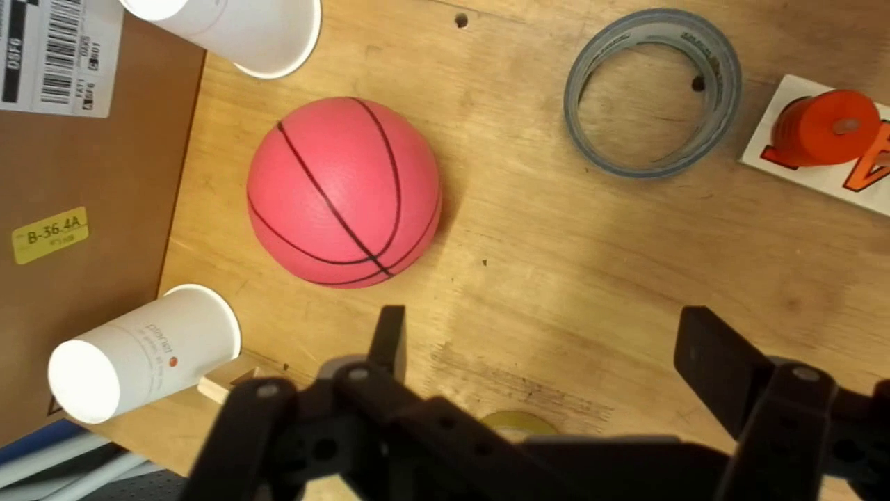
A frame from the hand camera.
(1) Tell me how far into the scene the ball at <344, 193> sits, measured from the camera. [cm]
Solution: 27
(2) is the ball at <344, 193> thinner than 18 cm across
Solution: yes
